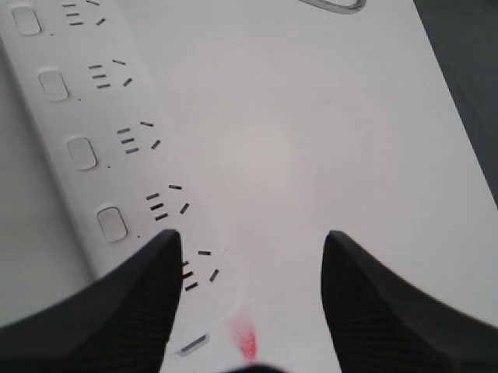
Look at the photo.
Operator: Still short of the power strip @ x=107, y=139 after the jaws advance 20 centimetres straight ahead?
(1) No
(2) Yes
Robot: (1) No
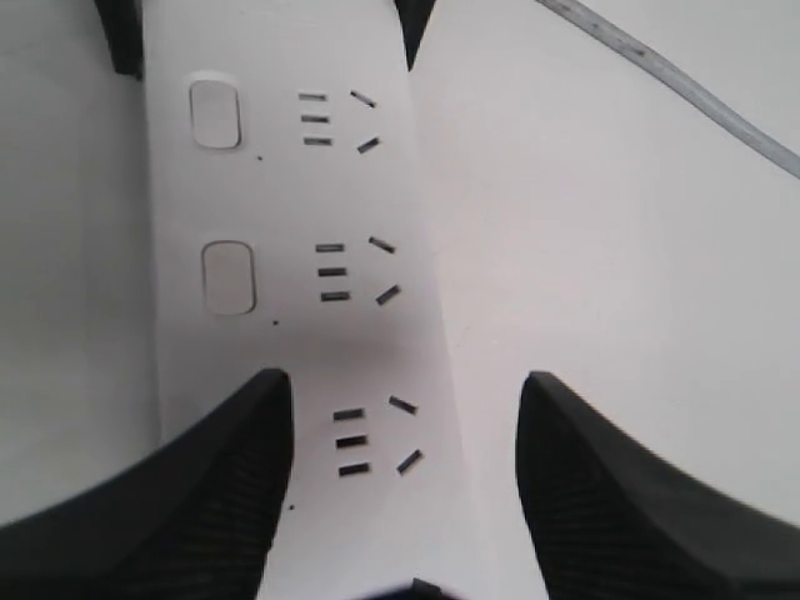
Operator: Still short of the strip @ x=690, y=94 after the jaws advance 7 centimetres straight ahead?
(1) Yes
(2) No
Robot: (1) Yes
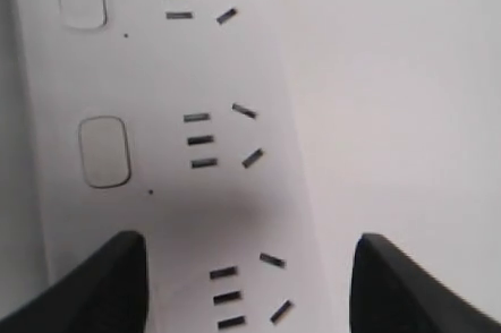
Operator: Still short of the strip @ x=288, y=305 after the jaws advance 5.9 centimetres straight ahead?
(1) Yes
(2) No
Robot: (2) No
